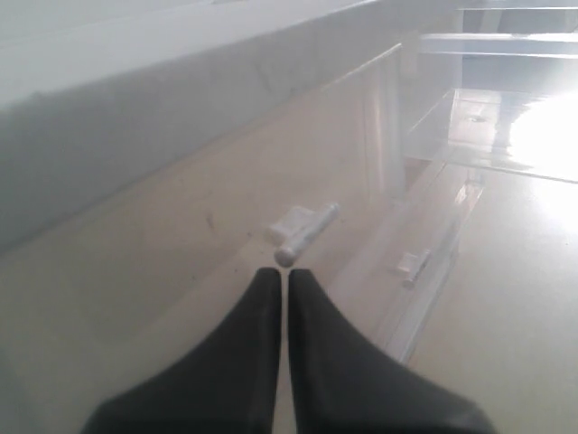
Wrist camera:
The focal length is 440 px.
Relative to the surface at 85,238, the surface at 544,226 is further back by 37 cm.
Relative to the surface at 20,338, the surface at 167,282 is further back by 3 cm.
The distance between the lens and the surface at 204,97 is 8 cm.
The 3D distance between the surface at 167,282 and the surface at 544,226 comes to 45 cm.
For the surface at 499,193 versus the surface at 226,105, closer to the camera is the surface at 226,105.
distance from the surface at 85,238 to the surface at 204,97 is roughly 3 cm
